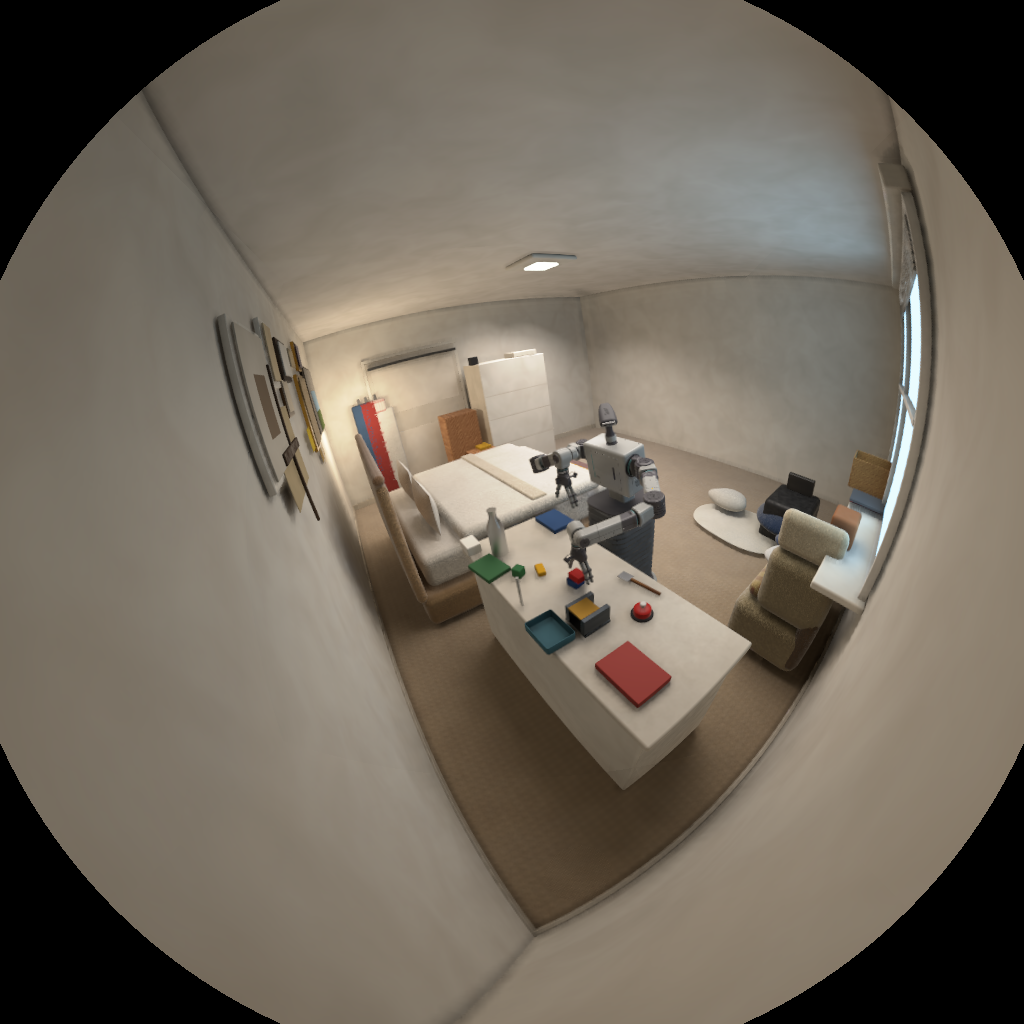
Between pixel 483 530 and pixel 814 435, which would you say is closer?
pixel 483 530

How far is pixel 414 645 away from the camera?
240.2 centimetres

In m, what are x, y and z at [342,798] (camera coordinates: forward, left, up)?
(0.447, 0.341, -0.577)

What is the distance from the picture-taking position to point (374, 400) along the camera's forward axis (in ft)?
14.481

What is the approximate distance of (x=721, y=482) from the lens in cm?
384.2

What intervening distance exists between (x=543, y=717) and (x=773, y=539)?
262.4cm

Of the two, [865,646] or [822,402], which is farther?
[822,402]

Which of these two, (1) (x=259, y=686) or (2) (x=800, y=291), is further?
(2) (x=800, y=291)

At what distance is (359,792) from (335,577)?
1.218 meters

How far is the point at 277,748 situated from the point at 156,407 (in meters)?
0.603

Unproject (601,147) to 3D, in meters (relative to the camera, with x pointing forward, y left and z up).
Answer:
(0.697, -0.334, 1.358)

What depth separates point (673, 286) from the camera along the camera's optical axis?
377.7 cm

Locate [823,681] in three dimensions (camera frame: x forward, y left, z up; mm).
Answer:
(898, -1366, -743)

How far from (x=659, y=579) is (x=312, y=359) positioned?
5025 mm

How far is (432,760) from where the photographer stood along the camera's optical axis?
147.9cm

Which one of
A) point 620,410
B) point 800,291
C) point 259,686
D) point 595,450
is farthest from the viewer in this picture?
point 620,410

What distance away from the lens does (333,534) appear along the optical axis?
80.58 inches

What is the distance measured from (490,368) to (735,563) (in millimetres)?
3902

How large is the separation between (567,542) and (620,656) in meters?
0.861

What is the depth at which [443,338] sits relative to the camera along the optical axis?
4688 mm

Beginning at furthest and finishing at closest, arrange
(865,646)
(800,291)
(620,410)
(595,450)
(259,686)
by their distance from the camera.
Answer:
1. (620,410)
2. (800,291)
3. (595,450)
4. (865,646)
5. (259,686)

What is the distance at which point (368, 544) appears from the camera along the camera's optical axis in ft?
12.855

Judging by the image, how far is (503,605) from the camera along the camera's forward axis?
175.6cm
